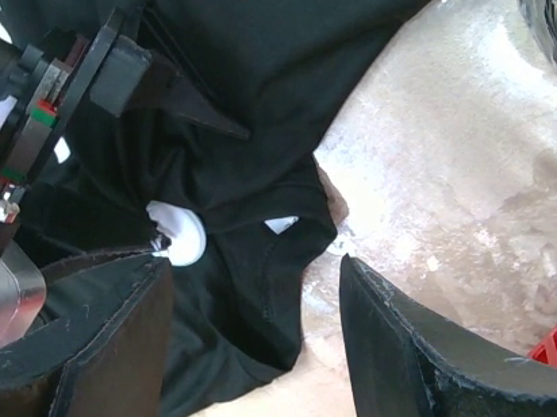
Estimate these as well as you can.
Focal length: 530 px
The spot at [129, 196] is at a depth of 29 centimeters.
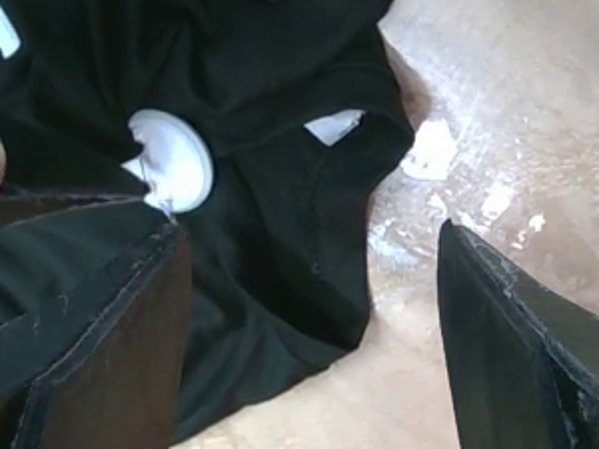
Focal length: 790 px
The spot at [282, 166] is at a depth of 30 centimeters.
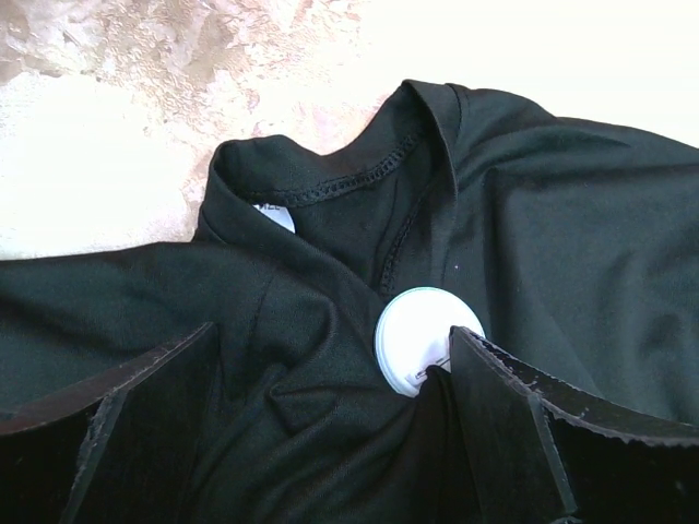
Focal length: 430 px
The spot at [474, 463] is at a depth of 12 centimeters.
